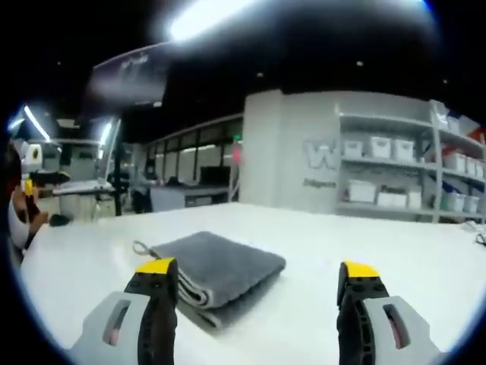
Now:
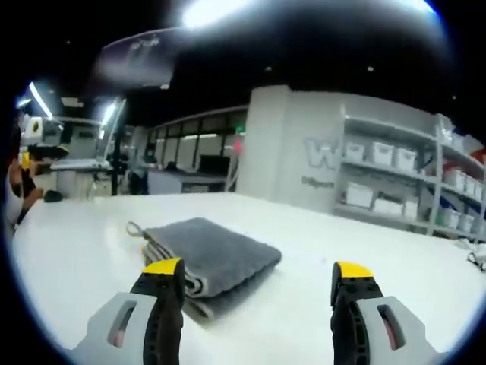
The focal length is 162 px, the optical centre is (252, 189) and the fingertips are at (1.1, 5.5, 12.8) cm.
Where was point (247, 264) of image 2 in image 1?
[250, 273]
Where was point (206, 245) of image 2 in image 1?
[210, 258]
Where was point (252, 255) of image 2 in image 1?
[256, 264]
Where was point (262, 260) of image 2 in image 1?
[266, 269]
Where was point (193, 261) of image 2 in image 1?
[198, 275]
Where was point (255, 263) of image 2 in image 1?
[258, 272]
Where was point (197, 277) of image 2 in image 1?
[203, 289]
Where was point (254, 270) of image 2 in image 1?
[258, 279]
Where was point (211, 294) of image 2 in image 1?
[217, 304]
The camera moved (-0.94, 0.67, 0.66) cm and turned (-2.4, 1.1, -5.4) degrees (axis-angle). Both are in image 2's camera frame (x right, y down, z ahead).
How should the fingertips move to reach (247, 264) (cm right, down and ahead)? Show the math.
In image 1: (250, 273)
Lens distortion: small
Corrected for the turn = (250, 273) rotated by (2.4, -1.1, 5.4) degrees = (240, 264)
Shift in x = 240 − 247 = -7 px, too small to triangulate
Estimated depth ≈ 18.8 cm
Right of the camera ≈ -0.7 cm
Down from the camera ≈ 9.4 cm
Offset = (right, down, depth) − fingertips = (-0.7, 9.4, 18.8) − (1.1, 5.5, 12.8) = (-1.8, 3.9, 6.0) cm
Between the fingers? no
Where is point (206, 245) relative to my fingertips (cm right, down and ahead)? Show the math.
In image 1: (210, 258)
Lens distortion: small
Corrected for the turn = (210, 258) rotated by (2.4, -1.1, 5.4) degrees = (201, 246)
Shift in x = 201 − 206 = -5 px, too small to triangulate
Estimated depth ≈ 22.2 cm
Right of the camera ≈ -6.9 cm
Down from the camera ≈ 8.2 cm
Offset = (right, down, depth) − fingertips = (-6.9, 8.2, 22.2) − (1.1, 5.5, 12.8) = (-8.0, 2.7, 9.4) cm
Between the fingers? no
